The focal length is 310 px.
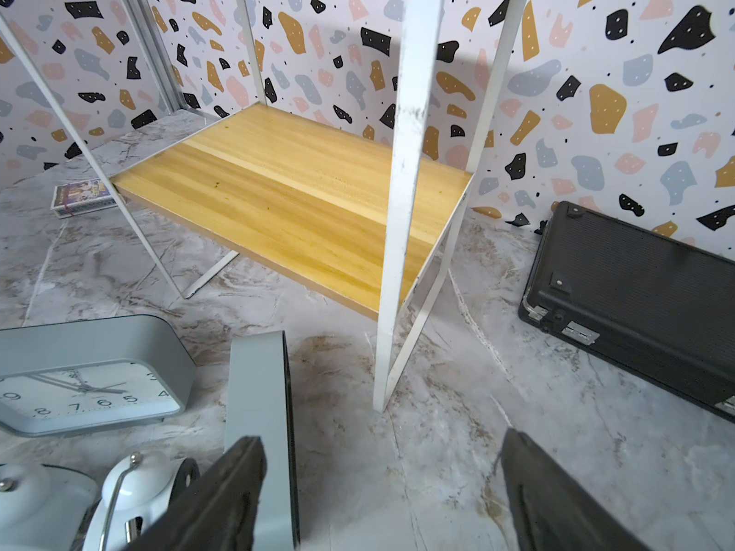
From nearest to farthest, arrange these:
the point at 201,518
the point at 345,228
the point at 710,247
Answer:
1. the point at 201,518
2. the point at 345,228
3. the point at 710,247

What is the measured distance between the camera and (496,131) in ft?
1.552

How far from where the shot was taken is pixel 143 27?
2.174 feet

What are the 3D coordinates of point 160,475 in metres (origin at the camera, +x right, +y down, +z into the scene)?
(-0.136, 0.123, 0.212)

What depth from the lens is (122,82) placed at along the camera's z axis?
687 millimetres

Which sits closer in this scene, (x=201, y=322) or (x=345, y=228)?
(x=345, y=228)

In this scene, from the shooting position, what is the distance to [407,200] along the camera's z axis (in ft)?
0.442

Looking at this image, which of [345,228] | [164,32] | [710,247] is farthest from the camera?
[164,32]

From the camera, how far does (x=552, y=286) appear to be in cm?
35.4

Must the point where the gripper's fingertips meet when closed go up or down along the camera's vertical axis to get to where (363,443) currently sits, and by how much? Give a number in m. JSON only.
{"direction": "down", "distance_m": 0.105}

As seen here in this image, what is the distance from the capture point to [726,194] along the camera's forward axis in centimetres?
37.5

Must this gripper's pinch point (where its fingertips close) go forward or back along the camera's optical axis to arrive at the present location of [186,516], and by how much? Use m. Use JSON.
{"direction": "back", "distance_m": 0.028}

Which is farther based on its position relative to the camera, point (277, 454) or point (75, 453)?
point (75, 453)

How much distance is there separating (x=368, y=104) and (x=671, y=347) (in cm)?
53.8

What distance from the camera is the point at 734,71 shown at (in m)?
0.312

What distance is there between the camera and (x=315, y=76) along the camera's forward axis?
1.862 ft

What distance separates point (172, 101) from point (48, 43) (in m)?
0.213

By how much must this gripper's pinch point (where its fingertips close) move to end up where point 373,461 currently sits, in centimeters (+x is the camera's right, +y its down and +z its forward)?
(0.0, 11.7, 20.2)

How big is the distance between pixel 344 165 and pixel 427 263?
0.144 m

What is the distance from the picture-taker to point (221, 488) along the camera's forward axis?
0.249 feet

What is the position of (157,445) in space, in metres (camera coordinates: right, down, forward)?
(-0.201, 0.153, 0.309)

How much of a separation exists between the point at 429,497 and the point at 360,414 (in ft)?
0.309

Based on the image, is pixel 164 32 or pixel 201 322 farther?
pixel 164 32

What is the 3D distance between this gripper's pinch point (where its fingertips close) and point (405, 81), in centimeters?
11.4

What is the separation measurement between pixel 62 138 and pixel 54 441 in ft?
1.960

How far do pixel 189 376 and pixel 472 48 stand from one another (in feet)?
1.711

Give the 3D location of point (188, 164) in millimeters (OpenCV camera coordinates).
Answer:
(-174, -101, 312)
